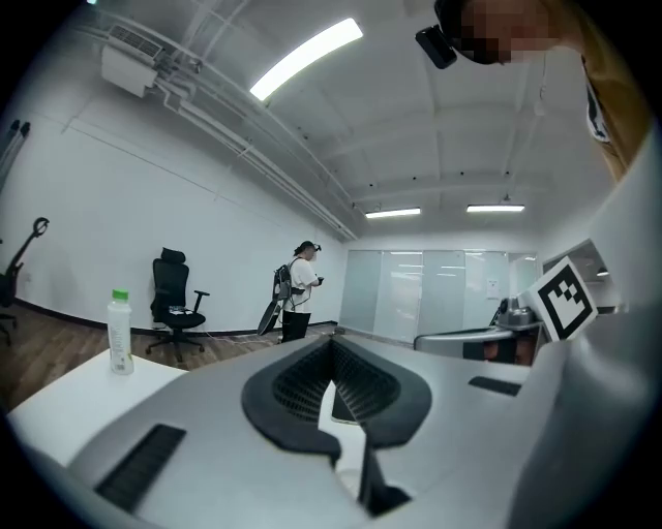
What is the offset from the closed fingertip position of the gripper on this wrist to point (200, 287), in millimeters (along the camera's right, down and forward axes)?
(-1849, 318, 1695)

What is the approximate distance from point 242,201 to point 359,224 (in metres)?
3.617

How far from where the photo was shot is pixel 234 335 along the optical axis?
7.288 feet

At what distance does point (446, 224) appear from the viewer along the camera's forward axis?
3551mm

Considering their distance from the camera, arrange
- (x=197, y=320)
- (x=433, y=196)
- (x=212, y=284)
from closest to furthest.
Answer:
(x=197, y=320), (x=212, y=284), (x=433, y=196)

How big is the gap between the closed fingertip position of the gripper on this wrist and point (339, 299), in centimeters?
507.9

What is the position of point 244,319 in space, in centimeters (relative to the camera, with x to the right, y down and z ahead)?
(-149.3, 101.7, 241.2)

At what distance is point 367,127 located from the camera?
2.152 metres

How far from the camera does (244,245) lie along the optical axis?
2.400 metres

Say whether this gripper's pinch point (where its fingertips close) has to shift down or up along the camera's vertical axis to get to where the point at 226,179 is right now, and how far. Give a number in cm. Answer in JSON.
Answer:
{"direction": "up", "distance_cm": 135.5}

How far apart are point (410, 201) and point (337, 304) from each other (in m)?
3.773

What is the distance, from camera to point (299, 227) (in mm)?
3508

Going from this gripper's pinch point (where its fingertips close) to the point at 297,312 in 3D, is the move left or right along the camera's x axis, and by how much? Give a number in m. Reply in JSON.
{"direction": "left", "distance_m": 0.393}

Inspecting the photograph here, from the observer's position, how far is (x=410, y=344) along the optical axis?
10.647ft

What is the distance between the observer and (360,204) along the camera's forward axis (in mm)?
4363

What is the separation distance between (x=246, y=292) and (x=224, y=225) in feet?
3.827

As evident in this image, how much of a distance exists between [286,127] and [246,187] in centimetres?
122.7

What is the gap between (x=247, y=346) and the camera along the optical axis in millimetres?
2010

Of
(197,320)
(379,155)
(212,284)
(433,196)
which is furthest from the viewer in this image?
(433,196)

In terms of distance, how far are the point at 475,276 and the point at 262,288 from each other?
472.9 cm

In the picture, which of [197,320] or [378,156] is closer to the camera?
[197,320]

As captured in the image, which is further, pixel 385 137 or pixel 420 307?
pixel 420 307

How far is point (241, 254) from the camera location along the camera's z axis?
235.6 centimetres

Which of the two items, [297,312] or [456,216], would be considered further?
[456,216]

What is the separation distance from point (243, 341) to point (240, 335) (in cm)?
25.1

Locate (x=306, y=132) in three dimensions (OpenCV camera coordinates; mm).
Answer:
(-444, -2416, 2398)

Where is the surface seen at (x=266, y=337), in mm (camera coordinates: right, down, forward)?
(-1172, 1392, 2561)
